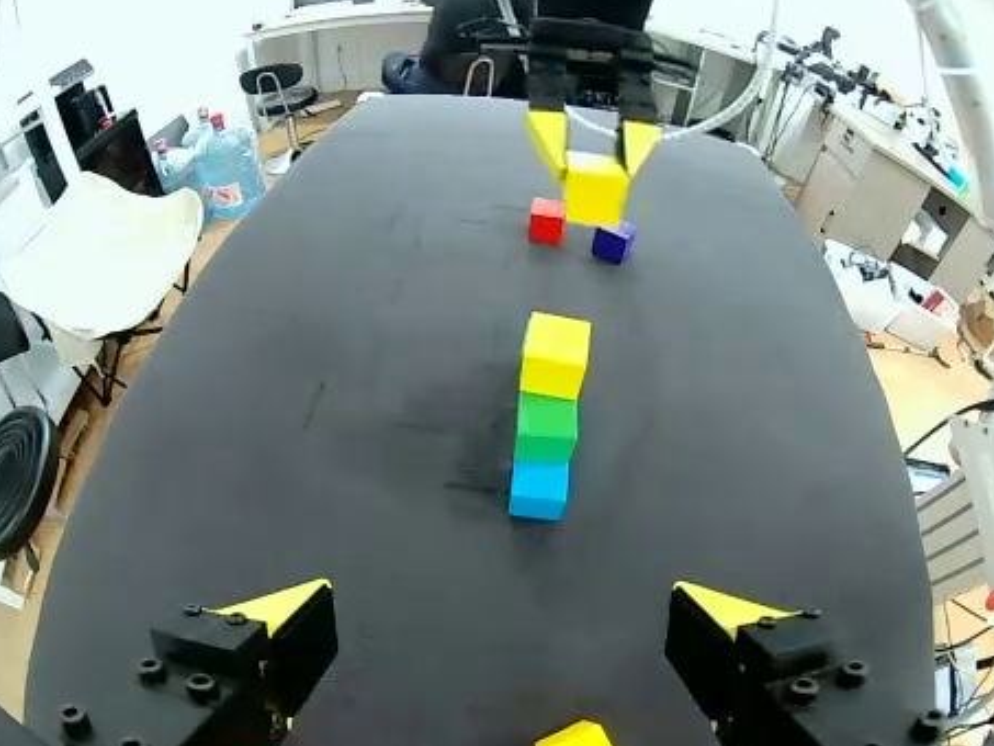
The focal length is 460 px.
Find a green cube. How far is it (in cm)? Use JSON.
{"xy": [549, 431], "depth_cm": 23.2}
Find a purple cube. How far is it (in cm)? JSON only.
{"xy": [613, 244], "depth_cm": 38.4}
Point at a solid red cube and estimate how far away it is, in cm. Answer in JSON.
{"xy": [549, 213], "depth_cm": 38.5}
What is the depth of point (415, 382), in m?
0.315
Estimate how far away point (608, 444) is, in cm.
29.7
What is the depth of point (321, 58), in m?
2.392
